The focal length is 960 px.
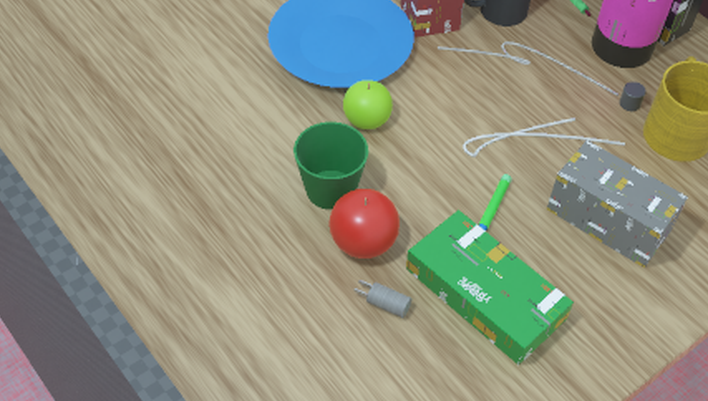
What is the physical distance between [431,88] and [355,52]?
121mm

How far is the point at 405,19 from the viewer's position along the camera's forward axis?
1349 millimetres

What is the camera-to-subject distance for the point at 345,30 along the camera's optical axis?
1.356 m

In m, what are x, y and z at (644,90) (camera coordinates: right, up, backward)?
(0.386, 0.147, -1.266)

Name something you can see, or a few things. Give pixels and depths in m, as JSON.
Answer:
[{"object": "mug", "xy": [683, 125], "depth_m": 1.180}]

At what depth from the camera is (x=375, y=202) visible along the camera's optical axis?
1.087 metres

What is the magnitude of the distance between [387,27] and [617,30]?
31.6cm

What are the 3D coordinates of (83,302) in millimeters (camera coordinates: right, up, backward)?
(-167, -63, -595)

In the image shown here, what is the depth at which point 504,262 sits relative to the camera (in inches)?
42.60

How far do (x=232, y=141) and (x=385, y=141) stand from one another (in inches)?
7.69

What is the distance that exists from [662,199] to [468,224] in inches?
8.94

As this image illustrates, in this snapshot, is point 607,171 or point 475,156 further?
point 475,156

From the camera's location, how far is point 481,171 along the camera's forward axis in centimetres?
121.3

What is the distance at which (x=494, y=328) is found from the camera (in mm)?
1040

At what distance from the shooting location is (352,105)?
1213mm

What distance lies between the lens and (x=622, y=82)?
1314 millimetres
